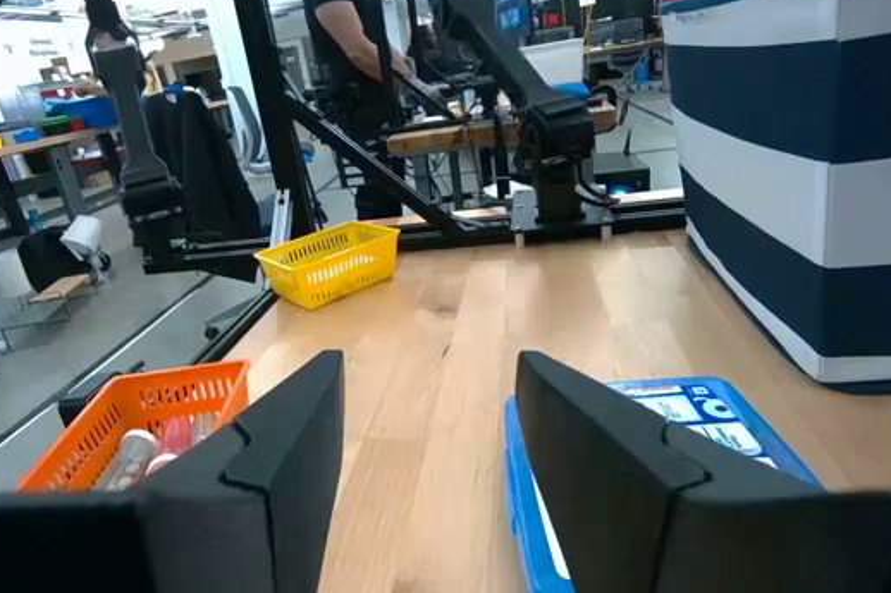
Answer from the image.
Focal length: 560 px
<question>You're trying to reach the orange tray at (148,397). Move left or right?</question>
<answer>left</answer>
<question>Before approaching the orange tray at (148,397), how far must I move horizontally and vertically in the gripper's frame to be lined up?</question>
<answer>left 0.19 m, then down 0.18 m</answer>
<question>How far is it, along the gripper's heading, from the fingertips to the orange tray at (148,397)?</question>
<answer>0.27 m</answer>
